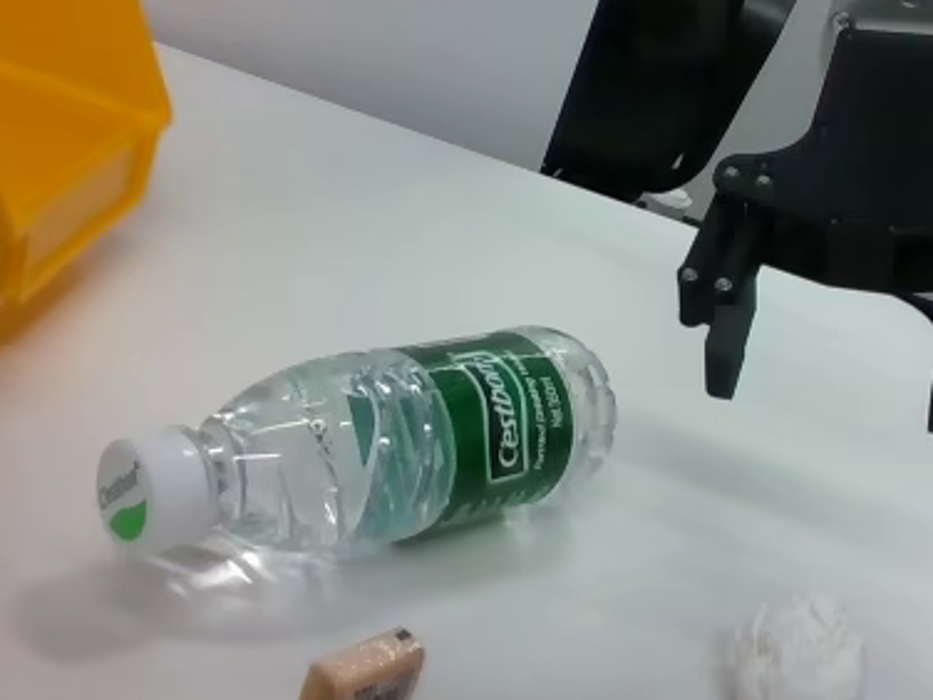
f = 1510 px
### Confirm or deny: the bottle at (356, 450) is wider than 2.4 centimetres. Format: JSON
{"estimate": true}

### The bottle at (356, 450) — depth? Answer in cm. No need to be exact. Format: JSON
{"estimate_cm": 44}

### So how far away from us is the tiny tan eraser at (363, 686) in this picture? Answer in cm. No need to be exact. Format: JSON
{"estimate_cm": 38}

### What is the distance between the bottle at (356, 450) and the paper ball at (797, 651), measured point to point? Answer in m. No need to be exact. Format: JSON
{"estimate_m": 0.14}

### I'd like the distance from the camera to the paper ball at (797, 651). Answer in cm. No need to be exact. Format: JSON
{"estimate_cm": 44}

